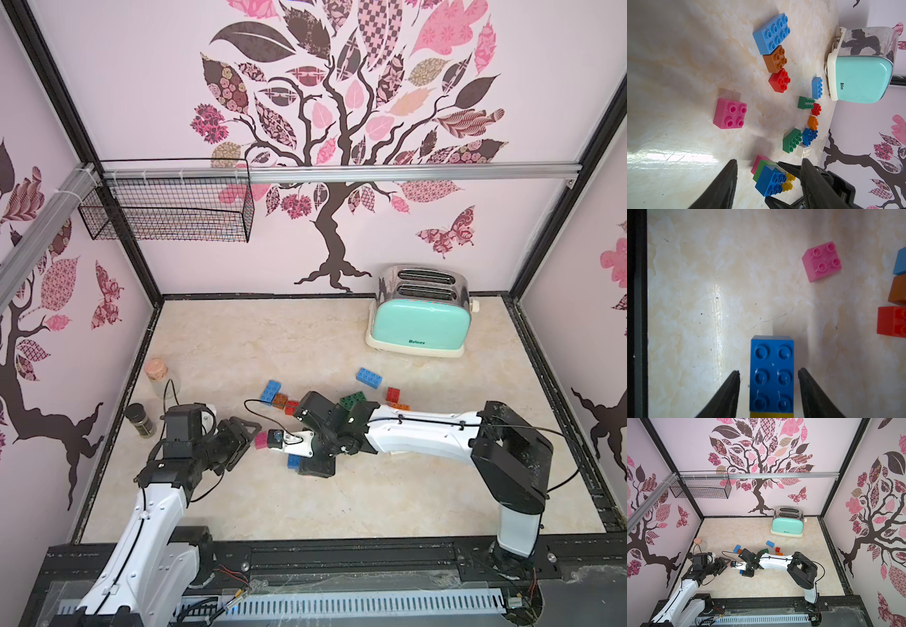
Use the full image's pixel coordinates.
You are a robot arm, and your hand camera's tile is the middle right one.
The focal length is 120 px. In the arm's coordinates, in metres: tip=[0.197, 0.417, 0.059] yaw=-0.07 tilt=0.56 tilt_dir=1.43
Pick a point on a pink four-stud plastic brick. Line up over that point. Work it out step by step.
Pink four-stud plastic brick: pixel (822, 261)
Where the gripper would land: (770, 377)
Error right in the picture ≈ 0.057 m
Error up in the picture ≈ 0.104 m
Picture right, in the arm's axes = (cos(yaw), sin(yaw)) = (cos(-0.07), sin(-0.07)) = (0.998, -0.070)
Picture up, in the arm's axes = (-sin(yaw), cos(yaw)) = (0.070, 0.998)
Move = error right * picture right + error up * picture up = 0.057 * (0.998, -0.070) + 0.104 * (0.070, 0.998) = (0.064, 0.100) m
Goal = tip + move = (0.197, 0.417) + (0.064, 0.100) = (0.261, 0.517) m
Length of the move = sqrt(0.064^2 + 0.100^2) = 0.119 m
Lined up before moving (within 0.02 m)? 0.119 >= 0.02, so no
